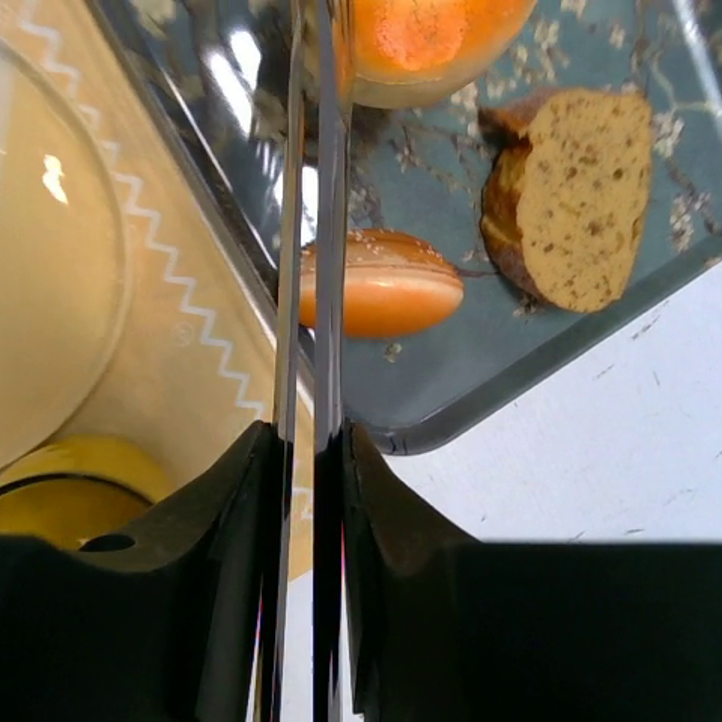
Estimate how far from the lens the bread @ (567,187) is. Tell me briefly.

Along the camera's viewing axis, the bread @ (567,187) is 295 mm out.

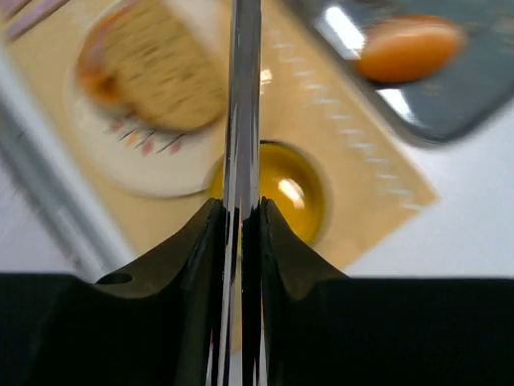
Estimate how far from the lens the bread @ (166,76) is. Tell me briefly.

Along the camera's viewing axis, the bread @ (166,76) is 350 mm out.

